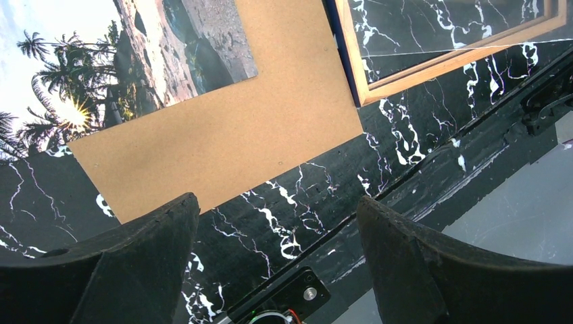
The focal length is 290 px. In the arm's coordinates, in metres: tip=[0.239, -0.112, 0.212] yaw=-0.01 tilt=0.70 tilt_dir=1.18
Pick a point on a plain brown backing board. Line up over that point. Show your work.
Plain brown backing board: pixel (217, 143)
Where the gripper would land: (227, 142)
Error right in the image ≈ -0.011 m
Error up in the image ≈ 0.000 m
Image right, in the arm's axes = (cos(yaw), sin(yaw)) = (cos(-0.01), sin(-0.01)) = (1.000, -0.010)
Image up, in the arm's axes = (-sin(yaw), cos(yaw)) = (0.010, 1.000)
Move = error right × image right + error up × image up = -0.011 × (1.000, -0.010) + 0.000 × (0.010, 1.000) = (-0.011, 0.000) m
Target = tip + move = (0.239, -0.112) + (-0.011, 0.000) = (0.228, -0.112) m
Length of the move = √((-0.011)² + 0.000²) = 0.011 m
Lined up before the move (within 0.02 m)? 0.011 < 0.02, so yes
